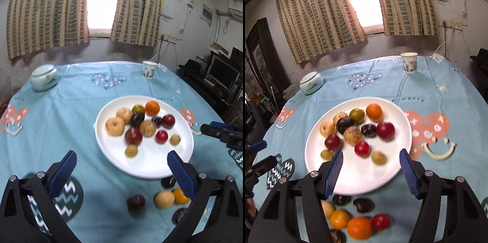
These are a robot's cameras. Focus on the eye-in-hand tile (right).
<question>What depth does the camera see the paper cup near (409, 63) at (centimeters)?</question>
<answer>Approximately 39.2 cm.</answer>
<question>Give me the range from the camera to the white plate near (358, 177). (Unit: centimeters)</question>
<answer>Estimated at 20.7 cm.</answer>
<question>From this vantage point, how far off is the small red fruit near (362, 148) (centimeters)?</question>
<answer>22.2 cm from the camera.</answer>
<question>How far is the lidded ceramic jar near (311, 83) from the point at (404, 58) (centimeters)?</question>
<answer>I get 44.2 cm.</answer>
